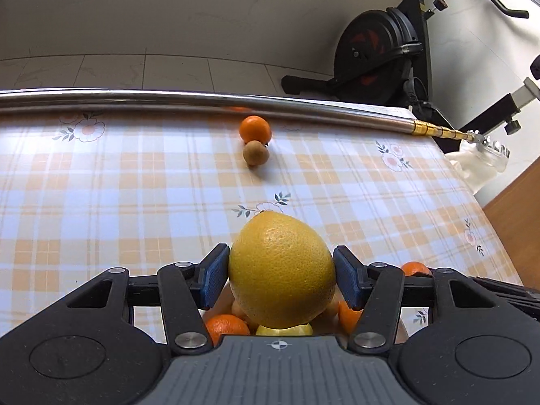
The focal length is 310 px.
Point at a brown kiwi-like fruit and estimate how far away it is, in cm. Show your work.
Pixel: (255, 153)
Opposite edges: (249, 142), (261, 165)
Apparent size = sqrt((261 - 249)**2 + (165 - 142)**2) = 26 px
True size ~ 2.9 cm
Depth = focal length * true size / apparent size = 310 * 2.9 / 26 = 34.6 cm
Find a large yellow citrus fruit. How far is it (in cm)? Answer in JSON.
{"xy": [282, 270], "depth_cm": 12.5}
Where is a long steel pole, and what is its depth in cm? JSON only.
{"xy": [164, 98], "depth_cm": 33.8}
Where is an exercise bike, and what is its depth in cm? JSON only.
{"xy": [379, 51], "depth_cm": 112.9}
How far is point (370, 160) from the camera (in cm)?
43.2
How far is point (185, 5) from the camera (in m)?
1.095
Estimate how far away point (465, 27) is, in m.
1.022
